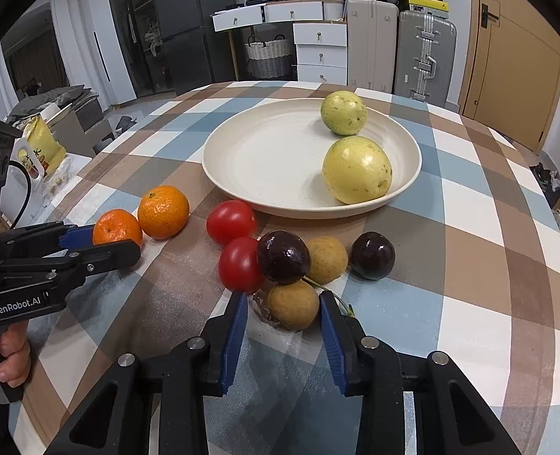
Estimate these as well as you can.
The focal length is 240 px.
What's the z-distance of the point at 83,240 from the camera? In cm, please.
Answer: around 15.9 cm
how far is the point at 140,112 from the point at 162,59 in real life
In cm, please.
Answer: around 63.4 cm
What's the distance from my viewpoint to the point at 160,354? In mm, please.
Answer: around 118 mm
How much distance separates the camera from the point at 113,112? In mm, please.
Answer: around 2480 mm
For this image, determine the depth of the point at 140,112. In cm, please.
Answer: around 207.0 cm
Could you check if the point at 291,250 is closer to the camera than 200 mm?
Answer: yes
